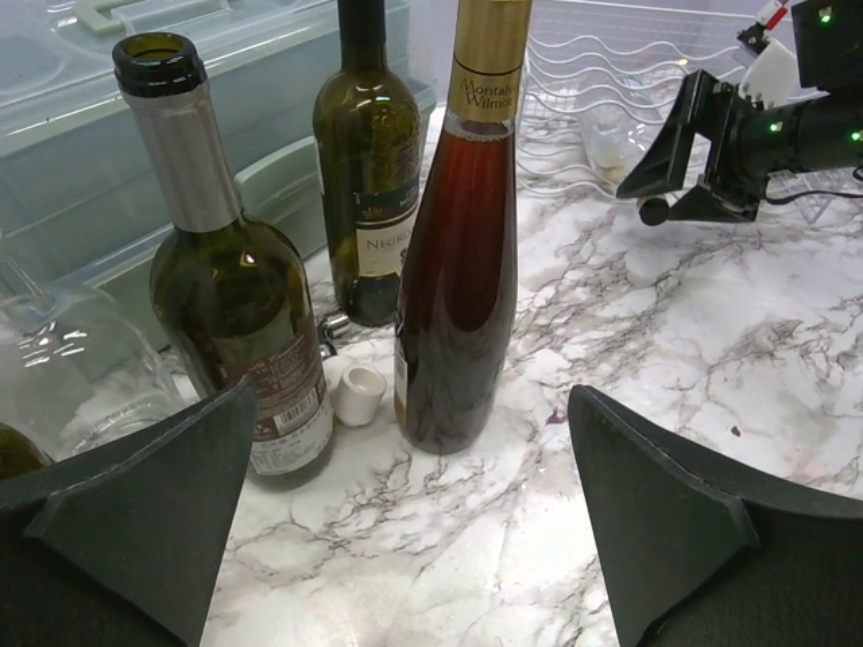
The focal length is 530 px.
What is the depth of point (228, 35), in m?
0.37
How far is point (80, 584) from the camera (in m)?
0.07
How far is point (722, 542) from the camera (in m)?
0.07
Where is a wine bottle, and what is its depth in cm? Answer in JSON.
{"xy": [229, 286], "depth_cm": 23.8}
